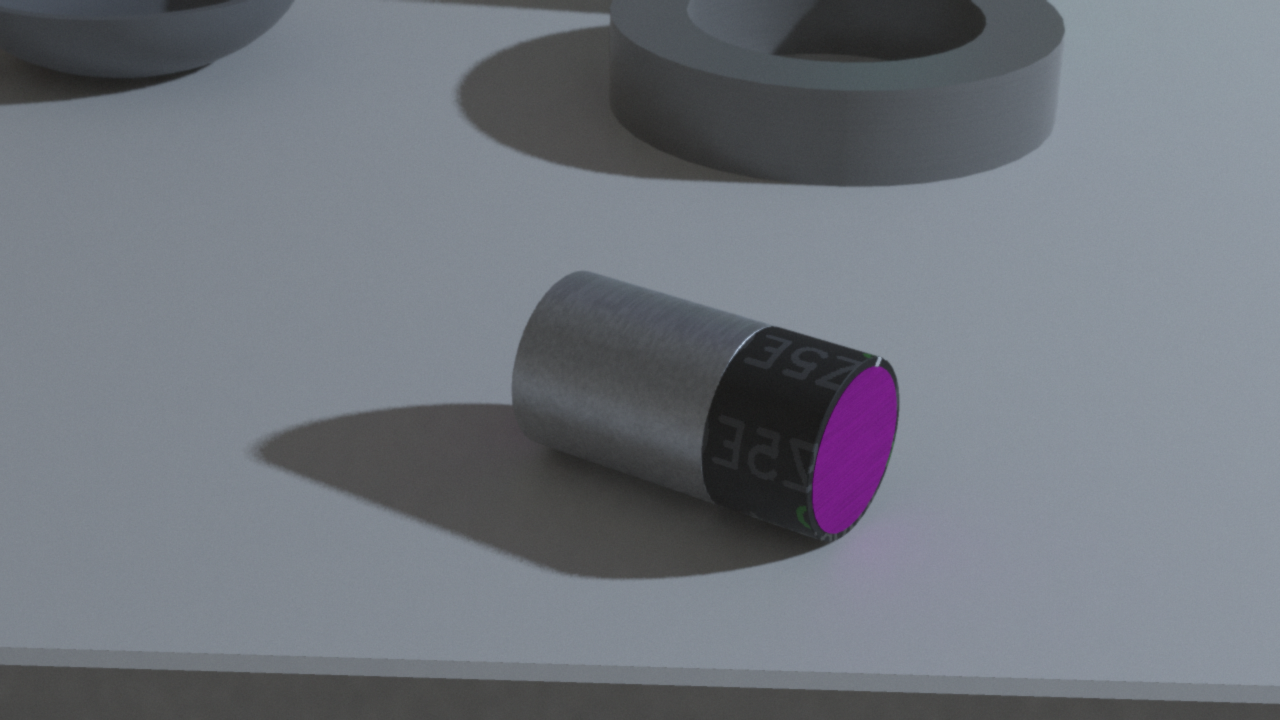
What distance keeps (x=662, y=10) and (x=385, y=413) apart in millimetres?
184

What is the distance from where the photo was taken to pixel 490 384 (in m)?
0.439

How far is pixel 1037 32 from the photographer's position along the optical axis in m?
0.563

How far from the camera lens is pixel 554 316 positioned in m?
0.398

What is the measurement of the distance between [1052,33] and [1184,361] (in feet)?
0.446

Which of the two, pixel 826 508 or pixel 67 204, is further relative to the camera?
pixel 67 204

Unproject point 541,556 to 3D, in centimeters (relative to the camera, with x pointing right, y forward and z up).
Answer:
(-1.7, 38.3, -3.3)

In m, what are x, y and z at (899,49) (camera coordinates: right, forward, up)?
(0.070, 0.611, 0.084)

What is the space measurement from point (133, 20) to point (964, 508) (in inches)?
10.44

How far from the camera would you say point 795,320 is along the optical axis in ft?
1.534

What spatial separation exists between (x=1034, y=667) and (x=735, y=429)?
6.3 cm

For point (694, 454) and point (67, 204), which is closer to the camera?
point (694, 454)

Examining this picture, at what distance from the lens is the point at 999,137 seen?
1.777 ft

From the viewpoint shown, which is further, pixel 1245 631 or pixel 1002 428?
pixel 1002 428

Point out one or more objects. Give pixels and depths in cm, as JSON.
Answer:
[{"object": "battery", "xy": [707, 403], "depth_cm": 38.0}]

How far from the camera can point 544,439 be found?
15.96 inches

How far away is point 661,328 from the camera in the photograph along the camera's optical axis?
39.0 cm

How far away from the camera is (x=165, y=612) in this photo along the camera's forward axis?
36.6 centimetres
